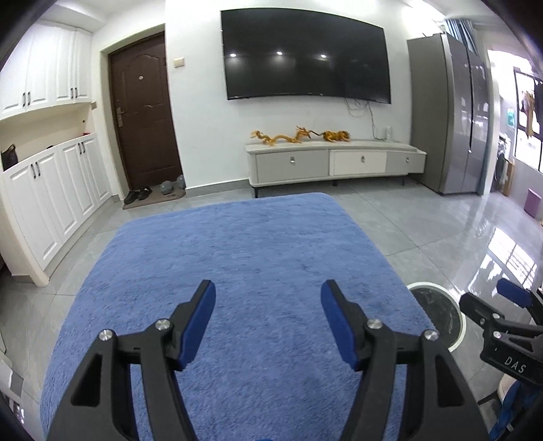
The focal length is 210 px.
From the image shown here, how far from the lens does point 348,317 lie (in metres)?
0.080

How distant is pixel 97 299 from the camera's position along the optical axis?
0.259m

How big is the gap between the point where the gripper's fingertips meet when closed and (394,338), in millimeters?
85

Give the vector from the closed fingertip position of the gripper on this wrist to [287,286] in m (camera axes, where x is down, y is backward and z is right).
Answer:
(0.046, -0.155, 0.027)

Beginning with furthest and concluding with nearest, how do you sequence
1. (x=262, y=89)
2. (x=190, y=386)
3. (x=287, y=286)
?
1. (x=262, y=89)
2. (x=287, y=286)
3. (x=190, y=386)

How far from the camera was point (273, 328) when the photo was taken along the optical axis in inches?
8.96

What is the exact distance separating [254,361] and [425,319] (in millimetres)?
225

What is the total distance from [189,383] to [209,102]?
1809mm

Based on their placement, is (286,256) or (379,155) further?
(379,155)

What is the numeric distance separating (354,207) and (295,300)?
1.347m

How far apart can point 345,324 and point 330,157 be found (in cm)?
166.5

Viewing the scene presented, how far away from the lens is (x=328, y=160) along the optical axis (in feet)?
5.135

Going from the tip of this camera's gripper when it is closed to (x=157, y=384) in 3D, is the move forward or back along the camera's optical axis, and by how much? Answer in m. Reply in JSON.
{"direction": "back", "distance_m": 0.087}

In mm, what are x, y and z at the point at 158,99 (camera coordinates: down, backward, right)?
(-1480, -1808, -1259)

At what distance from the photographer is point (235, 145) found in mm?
1683

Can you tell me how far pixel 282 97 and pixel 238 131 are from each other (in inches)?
18.80

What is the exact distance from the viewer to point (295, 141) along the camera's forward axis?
1.592 m

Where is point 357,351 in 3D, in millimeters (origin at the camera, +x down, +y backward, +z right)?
(46, -63, 33)

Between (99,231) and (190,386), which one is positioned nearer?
(190,386)

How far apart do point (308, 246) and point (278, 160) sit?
1276 mm

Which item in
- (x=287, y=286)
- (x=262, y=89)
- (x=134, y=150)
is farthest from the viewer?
(x=134, y=150)

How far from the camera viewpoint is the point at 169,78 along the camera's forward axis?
1.263m

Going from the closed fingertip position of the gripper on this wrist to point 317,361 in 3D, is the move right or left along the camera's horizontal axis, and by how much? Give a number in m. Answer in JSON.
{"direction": "right", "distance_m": 0.052}

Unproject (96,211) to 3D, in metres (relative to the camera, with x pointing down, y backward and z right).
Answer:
(-0.194, -1.751, -1.937)

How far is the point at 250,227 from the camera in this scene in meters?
0.421

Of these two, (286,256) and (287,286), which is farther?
(286,256)

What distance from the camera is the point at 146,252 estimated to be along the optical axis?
0.374 m
